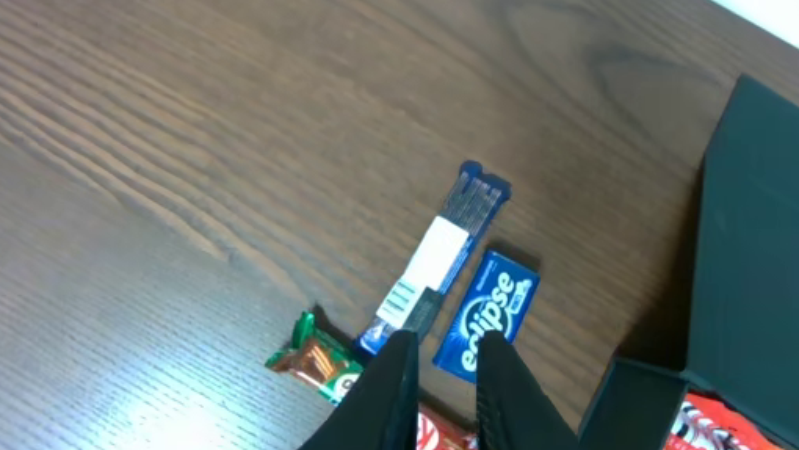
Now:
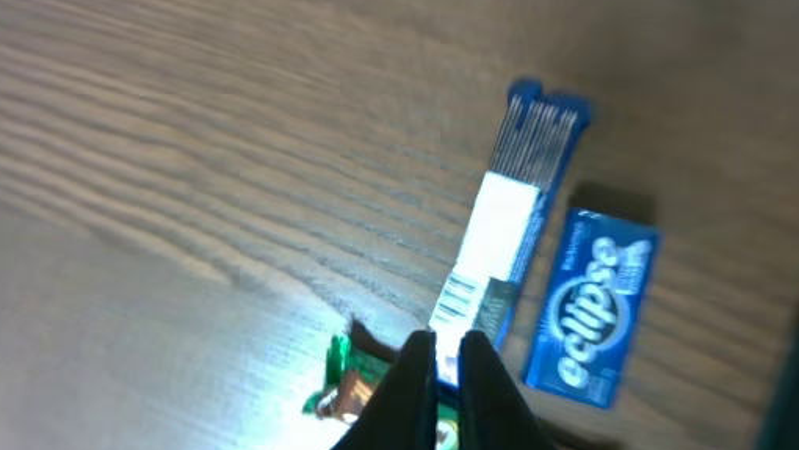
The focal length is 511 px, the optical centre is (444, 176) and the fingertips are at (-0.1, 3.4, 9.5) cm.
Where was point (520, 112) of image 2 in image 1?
[466, 182]
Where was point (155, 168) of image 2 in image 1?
[187, 161]
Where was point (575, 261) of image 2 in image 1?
[484, 285]
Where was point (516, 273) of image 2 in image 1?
[444, 286]
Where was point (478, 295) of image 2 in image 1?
[416, 297]
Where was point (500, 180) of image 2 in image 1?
[445, 222]
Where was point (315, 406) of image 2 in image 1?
[275, 363]
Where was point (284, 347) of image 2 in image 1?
[254, 317]
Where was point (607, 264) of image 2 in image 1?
[504, 290]
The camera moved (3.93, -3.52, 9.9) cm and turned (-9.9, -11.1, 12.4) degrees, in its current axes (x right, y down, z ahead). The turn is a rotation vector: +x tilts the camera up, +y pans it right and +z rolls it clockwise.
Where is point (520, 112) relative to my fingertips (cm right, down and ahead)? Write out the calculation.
In image 1: (466, 182)
Lens distortion: small
Without the rotation = (466, 182) rotated by (9.9, 11.1, -12.4) degrees = (559, 76)
Parallax in x = 559 - 520 = 39 px
Pixels from centre = 559 - 444 = 115 px
Depth = (focal length × move right - pixels from centre × move ahead) / parallax = (511 × 3.93 - 115 × 9.9) / 39 = (2008.23 - 1138.5) / 39 = 869.73 / 39 = 22.3 cm
Right of the camera = (x - centre x) × depth / focal length = (520 - 444) × 22.3 / 511 = 3.3 cm
Down from the camera = (y - centre y) × depth / focal length = (112 - 176) × 22.3 / 511 = -2.8 cm
From the fingertips = (right, down, depth) - fingertips = (3.3, -2.8, 22.3) - (-0.1, 3.4, 9.5) = (3.4, -6.2, 12.8) cm
Is that point where the fingertips would close? no
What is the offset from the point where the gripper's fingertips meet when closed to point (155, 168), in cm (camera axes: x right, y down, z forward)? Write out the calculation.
In image 1: (187, 161)
Lens distortion: small
Without the rotation = (187, 161) rotated by (9.9, 11.1, -12.4) degrees = (292, 119)
Parallax in x = 292 - 155 = 137 px
Pixels from centre = 292 - 444 = -152 px
Depth = (focal length × move right - pixels from centre × move ahead) / parallax = (511 × 3.93 - (-152) × 9.9) / 137 = (2008.23 - (-1504.8)) / 137 = 3513.03 / 137 = 25.6 cm
Right of the camera = (x - centre x) × depth / focal length = (155 - 444) × 25.6 / 511 = -14.5 cm
Down from the camera = (y - centre y) × depth / focal length = (168 - 176) × 25.6 / 511 = -0.4 cm
From the fingertips = (right, down, depth) - fingertips = (-14.5, -0.4, 25.6) - (-0.1, 3.4, 9.5) = (-14.4, -3.8, 16.1) cm
Is that point where the fingertips would close? no
